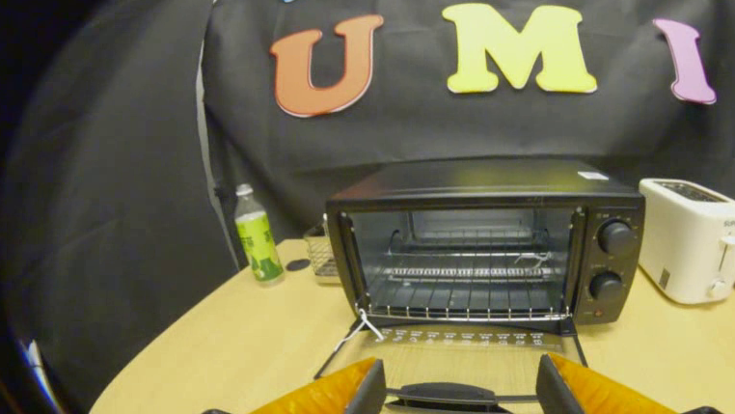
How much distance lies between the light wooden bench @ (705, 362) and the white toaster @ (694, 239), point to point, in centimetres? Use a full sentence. The light wooden bench @ (705, 362) and the white toaster @ (694, 239) sit about 17.9 cm from each other.
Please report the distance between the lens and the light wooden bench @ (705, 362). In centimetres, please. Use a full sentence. The depth at the light wooden bench @ (705, 362) is 14.0 cm.
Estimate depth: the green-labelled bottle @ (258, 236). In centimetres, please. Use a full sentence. The green-labelled bottle @ (258, 236) appears at a camera distance of 54.0 cm.
